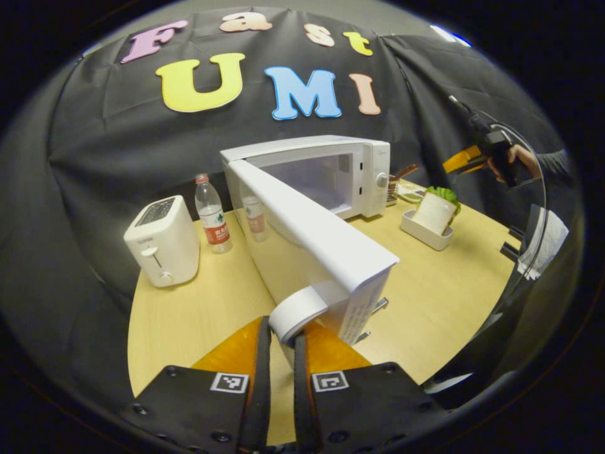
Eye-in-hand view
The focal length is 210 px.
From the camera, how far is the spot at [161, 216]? About 36.7 centimeters.
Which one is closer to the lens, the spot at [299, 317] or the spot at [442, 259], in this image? The spot at [299, 317], by the look of it.
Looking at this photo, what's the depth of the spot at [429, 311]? The depth is 30.7 centimeters.
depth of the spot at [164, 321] It's 29.3 centimeters away.
